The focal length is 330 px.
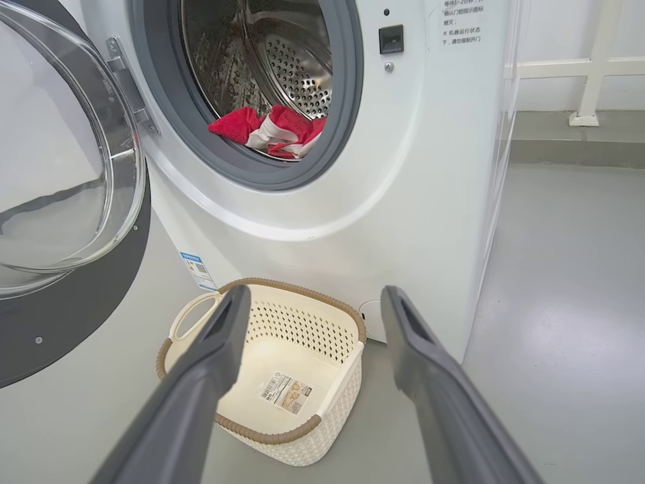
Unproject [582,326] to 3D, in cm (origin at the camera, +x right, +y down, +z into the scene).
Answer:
(42.3, 13.7, 55.3)

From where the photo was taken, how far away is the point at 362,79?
34.1 centimetres

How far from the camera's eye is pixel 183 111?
50.0cm

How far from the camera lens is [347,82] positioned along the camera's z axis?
34.4 cm

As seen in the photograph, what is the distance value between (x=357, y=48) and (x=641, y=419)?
22.73 inches

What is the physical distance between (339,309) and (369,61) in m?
0.34

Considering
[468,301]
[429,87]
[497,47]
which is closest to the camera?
[497,47]

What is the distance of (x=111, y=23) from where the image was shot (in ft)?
1.40

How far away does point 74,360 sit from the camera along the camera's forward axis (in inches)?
27.28

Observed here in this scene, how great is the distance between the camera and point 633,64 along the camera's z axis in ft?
2.70

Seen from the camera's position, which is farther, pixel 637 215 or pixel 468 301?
pixel 637 215

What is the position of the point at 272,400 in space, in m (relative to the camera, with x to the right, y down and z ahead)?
(-0.083, 0.261, 0.541)

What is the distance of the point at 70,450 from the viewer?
0.53m

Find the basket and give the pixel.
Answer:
(338,316)

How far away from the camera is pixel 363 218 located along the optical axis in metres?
0.42

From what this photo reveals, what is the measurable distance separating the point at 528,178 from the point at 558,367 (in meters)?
0.57

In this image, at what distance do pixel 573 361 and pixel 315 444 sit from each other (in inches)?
16.08

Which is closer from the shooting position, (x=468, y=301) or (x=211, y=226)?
(x=468, y=301)
